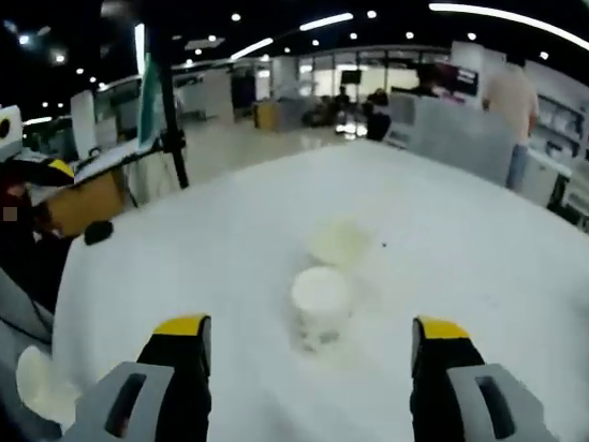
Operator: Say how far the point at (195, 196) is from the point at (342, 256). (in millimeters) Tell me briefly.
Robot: The point at (195, 196) and the point at (342, 256) are 458 mm apart.
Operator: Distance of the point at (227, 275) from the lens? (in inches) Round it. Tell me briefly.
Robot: The point at (227, 275) sits 12 in from the camera.
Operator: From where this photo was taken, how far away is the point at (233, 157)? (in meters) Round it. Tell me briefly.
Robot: Seen from the camera, the point at (233, 157) lies at a depth of 3.61 m.
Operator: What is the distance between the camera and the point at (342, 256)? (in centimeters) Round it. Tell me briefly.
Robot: Relative to the camera, the point at (342, 256) sits at a depth of 22 cm.
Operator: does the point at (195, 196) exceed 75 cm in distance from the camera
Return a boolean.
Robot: false
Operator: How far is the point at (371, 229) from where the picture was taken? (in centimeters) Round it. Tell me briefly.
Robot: The range from the camera to the point at (371, 229) is 39 cm.
